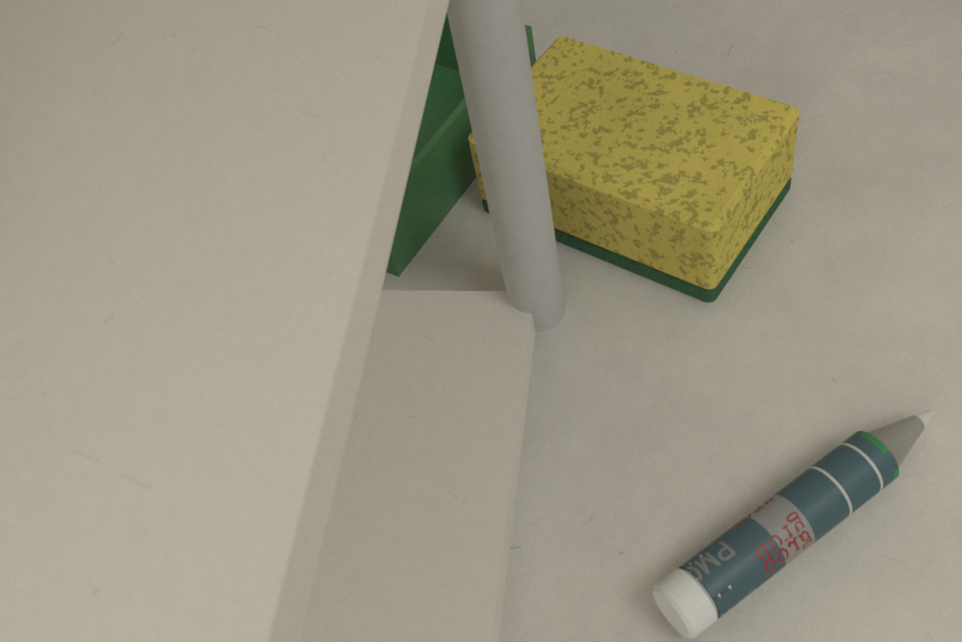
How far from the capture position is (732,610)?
0.273 metres

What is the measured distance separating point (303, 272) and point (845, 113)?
0.911ft

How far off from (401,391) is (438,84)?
152mm

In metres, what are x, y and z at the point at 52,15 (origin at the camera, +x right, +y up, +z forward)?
(-0.089, 0.063, 0.213)

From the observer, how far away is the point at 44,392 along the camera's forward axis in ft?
0.500

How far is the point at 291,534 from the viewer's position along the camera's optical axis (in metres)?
0.132

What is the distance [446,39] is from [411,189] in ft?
0.297

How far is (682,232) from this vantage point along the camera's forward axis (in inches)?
12.34

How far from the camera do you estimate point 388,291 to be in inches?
13.56

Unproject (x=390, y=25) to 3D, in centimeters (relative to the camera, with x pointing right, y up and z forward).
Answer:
(-1.7, 5.5, 19.3)

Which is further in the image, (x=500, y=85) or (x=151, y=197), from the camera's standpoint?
(x=500, y=85)

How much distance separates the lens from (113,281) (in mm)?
164

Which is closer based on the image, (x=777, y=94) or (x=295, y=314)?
(x=295, y=314)

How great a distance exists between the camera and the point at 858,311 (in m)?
0.323

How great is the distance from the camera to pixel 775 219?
351 mm

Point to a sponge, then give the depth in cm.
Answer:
(657, 165), 32.3 cm

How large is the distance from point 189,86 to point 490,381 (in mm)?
151

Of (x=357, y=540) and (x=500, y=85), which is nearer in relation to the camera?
(x=500, y=85)
